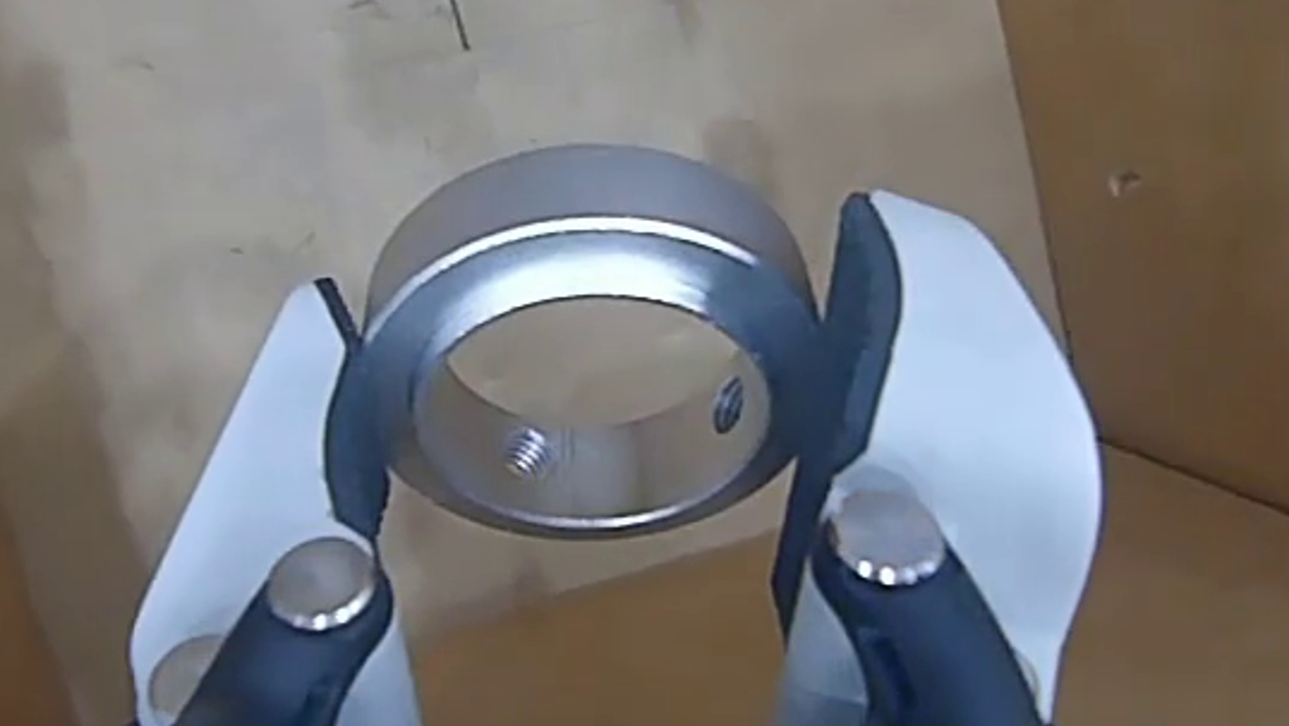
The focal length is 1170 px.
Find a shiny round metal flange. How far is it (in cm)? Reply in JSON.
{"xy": [559, 221], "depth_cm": 10.6}
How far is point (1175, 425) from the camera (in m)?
0.21
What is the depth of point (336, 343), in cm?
10.9
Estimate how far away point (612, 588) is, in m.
0.25
